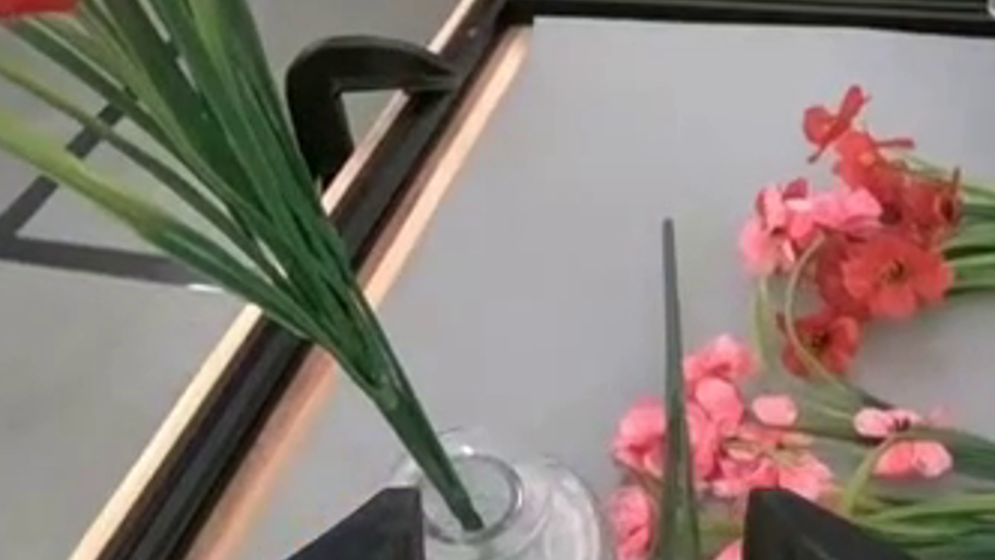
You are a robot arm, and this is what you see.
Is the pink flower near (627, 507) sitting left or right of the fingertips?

Right, I think.

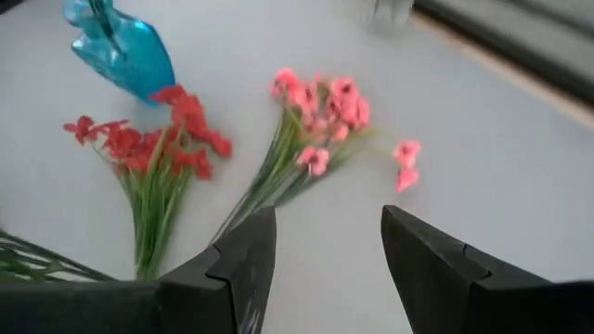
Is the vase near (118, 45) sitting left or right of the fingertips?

Left, I think.

